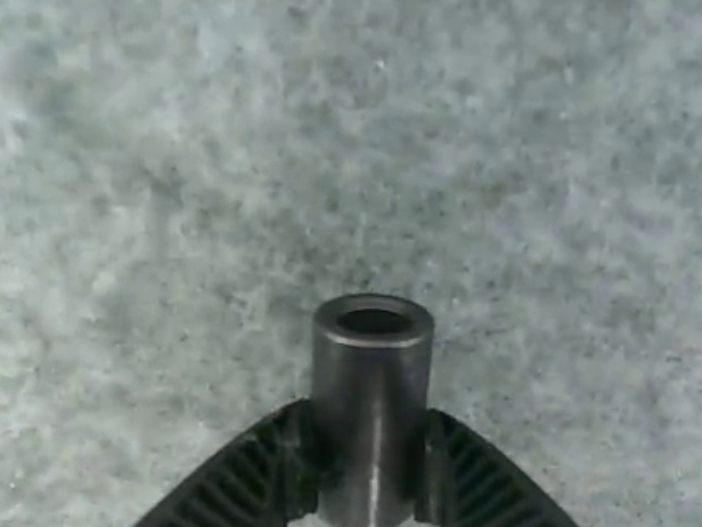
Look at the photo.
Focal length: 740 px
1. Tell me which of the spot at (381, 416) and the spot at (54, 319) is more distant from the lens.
The spot at (54, 319).
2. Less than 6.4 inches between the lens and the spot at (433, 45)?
Yes.
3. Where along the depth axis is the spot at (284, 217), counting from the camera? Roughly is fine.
~5 inches.
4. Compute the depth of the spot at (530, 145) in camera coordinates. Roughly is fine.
~5 inches.
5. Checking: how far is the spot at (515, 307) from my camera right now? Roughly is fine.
~5 inches.
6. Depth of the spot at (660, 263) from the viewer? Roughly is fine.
~5 inches.
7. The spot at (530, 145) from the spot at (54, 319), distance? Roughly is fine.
~4 inches.
